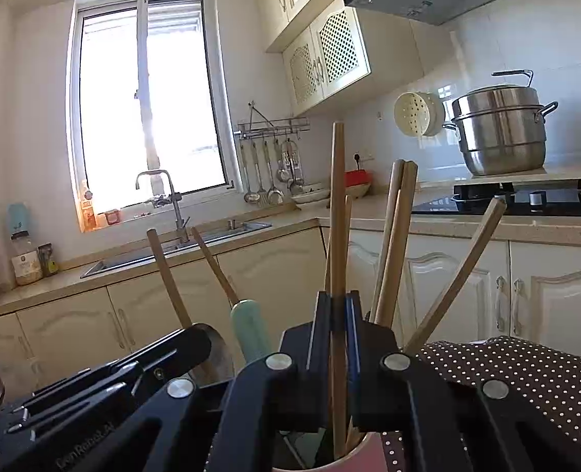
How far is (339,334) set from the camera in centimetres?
11.1

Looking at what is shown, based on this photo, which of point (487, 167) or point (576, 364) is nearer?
point (576, 364)

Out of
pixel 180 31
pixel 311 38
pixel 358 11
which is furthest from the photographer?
pixel 180 31

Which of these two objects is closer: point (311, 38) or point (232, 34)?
point (311, 38)

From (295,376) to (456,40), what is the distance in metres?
1.418

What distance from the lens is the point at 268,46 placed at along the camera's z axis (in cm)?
162.2

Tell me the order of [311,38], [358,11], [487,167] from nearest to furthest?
[487,167] → [358,11] → [311,38]

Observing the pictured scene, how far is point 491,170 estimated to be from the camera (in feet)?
2.400

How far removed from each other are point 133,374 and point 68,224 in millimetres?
1670

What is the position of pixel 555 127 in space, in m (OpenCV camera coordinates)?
(0.881, -0.366, 0.749)

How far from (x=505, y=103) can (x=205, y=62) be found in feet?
5.464

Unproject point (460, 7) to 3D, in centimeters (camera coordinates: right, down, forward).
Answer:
(63.5, -90.5, 87.3)

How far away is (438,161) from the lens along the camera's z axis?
131.5cm

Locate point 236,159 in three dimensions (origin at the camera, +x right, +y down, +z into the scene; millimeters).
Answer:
(-305, -414, 1705)

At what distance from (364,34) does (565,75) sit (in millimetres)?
810

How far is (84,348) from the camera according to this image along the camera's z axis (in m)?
0.926

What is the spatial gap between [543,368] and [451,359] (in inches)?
4.48

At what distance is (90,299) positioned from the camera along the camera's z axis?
0.935 m

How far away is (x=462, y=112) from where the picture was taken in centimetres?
74.8

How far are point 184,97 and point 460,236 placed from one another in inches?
64.65

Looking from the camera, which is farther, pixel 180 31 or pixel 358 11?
pixel 180 31

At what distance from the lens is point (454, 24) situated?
38.33 inches

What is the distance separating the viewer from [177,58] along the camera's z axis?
1619 millimetres
